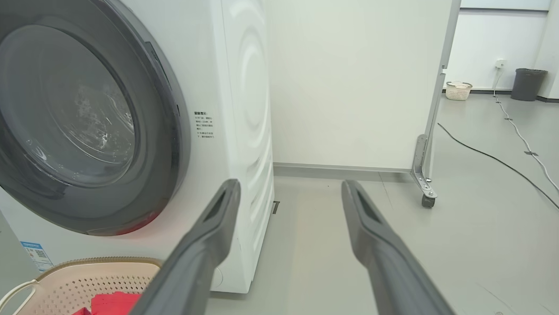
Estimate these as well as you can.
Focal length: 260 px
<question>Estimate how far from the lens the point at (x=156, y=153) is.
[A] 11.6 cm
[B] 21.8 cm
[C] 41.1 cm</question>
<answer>C</answer>
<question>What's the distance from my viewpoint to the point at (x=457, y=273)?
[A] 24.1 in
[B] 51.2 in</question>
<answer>A</answer>
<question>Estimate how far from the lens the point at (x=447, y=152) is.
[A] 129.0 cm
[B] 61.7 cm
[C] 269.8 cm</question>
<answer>A</answer>
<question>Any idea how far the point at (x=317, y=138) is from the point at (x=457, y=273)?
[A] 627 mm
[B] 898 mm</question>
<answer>A</answer>
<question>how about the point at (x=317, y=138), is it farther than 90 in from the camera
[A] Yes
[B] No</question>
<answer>B</answer>
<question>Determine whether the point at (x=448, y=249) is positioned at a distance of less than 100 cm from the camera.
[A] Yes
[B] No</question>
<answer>A</answer>
